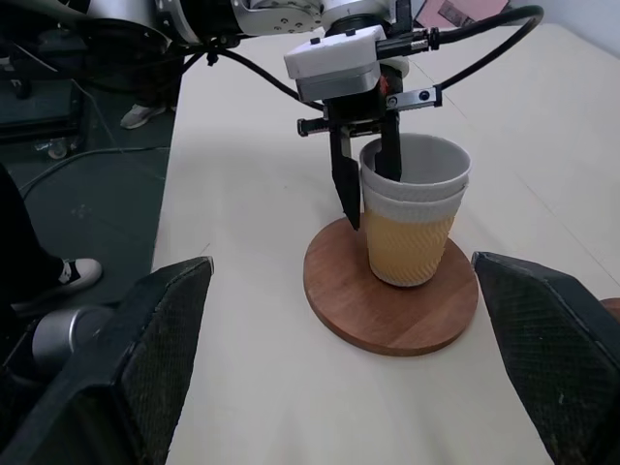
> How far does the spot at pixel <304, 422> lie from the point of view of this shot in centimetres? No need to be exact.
24 cm
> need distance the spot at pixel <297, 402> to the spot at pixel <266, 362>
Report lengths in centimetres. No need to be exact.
3 cm
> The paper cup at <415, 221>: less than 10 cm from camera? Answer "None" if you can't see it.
no
